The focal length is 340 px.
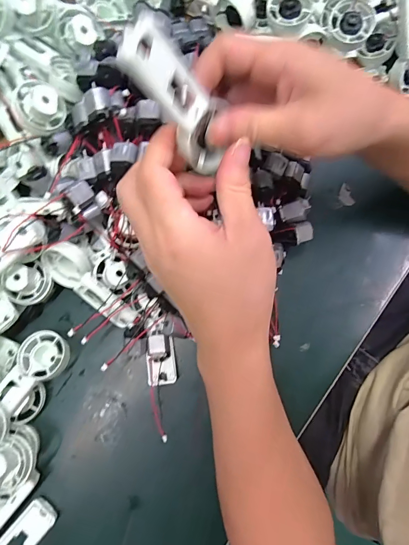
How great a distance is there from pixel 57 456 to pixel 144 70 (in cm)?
30.7

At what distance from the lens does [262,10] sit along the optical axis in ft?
1.104

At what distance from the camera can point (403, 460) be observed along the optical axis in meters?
0.300

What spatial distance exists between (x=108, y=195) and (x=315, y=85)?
183mm

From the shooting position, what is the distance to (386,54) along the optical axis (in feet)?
1.118

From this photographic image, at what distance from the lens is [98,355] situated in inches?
12.43

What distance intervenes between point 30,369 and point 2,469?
0.241 feet

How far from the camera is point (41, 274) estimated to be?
0.299 m

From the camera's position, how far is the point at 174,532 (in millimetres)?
297

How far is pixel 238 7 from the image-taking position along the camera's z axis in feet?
1.009

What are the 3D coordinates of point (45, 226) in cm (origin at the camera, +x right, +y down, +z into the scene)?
(-13.2, -3.8, 28.2)

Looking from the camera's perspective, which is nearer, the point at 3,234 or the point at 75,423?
the point at 3,234

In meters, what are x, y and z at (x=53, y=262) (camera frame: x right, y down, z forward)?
(-0.133, -0.009, 0.299)

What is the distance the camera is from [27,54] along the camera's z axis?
27.5 cm

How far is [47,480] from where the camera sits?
29.1 cm

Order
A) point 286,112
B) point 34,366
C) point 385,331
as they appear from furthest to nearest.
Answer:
1. point 385,331
2. point 34,366
3. point 286,112

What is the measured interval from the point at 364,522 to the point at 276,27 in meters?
0.519

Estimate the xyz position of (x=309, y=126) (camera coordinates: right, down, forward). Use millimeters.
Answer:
(62, -87, 201)

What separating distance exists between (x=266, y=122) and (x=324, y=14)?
222 millimetres

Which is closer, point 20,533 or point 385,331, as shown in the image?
point 20,533

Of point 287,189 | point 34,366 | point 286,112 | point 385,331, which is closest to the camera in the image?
point 286,112

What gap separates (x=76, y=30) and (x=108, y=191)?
0.458 ft
